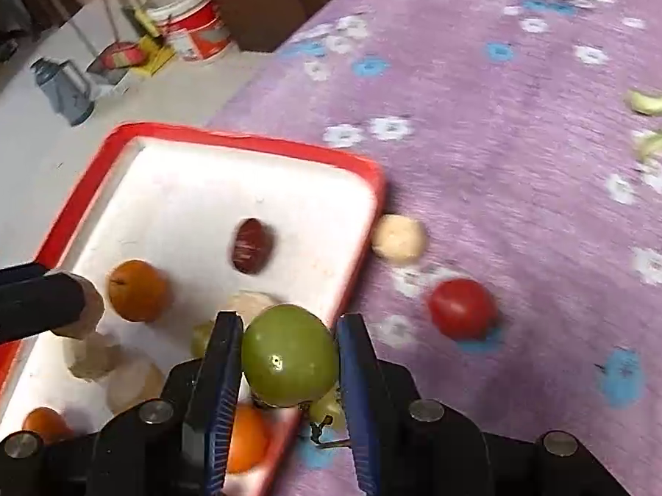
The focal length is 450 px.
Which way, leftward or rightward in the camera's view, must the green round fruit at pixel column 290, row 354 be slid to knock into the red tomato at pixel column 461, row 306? rightward
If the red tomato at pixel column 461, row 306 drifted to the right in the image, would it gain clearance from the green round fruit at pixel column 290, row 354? yes
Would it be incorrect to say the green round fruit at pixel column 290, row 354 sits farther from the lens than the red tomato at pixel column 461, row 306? yes
